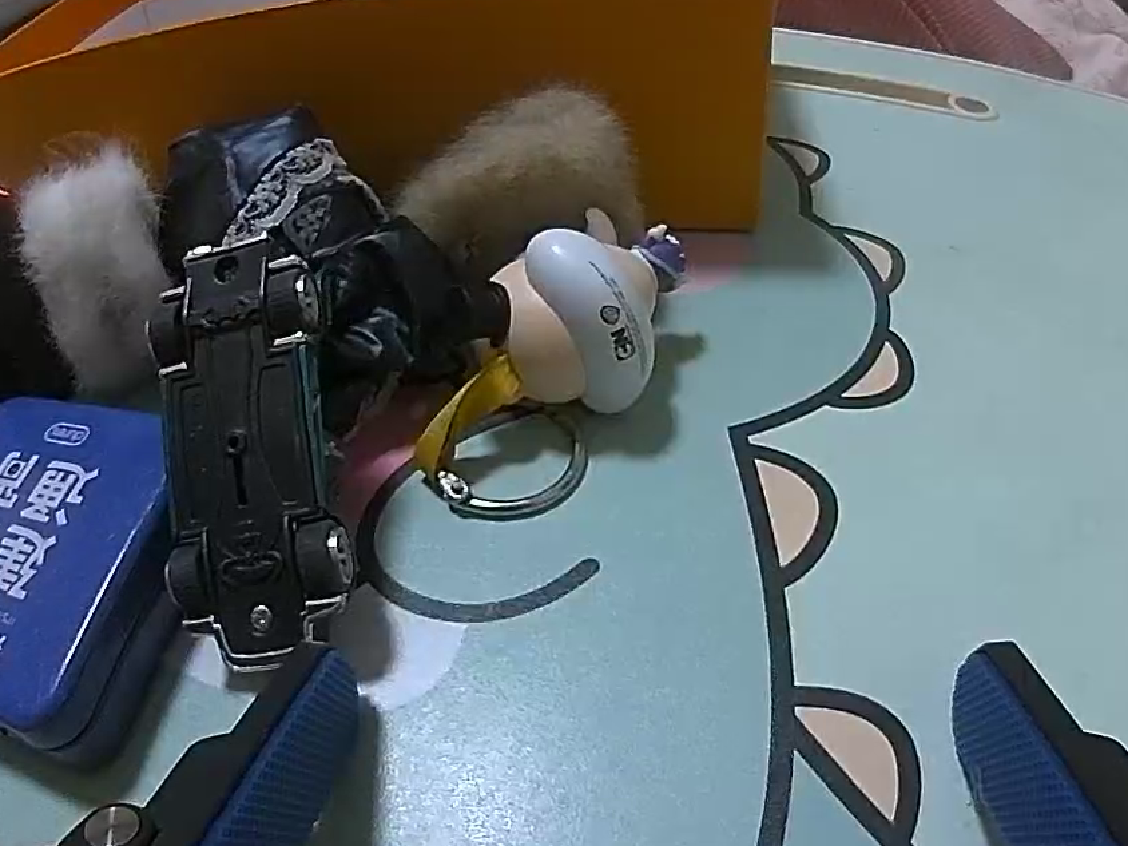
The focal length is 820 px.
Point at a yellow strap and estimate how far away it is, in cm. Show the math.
Pixel: (495, 384)
Opposite edges: (417, 465), (513, 369)
Span in pixels = √((513 − 417)² + (465 − 369)²) = 136 px
True span ≈ 2.6 cm
Depth = focal length × true span / span in pixels = 820 × 2.6 / 136 = 15.7 cm
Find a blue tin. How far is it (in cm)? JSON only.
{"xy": [20, 600], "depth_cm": 10.8}
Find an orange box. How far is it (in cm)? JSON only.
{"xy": [398, 22], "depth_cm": 16.6}
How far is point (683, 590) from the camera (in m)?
0.136
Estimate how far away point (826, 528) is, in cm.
14.4
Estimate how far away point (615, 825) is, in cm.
10.8
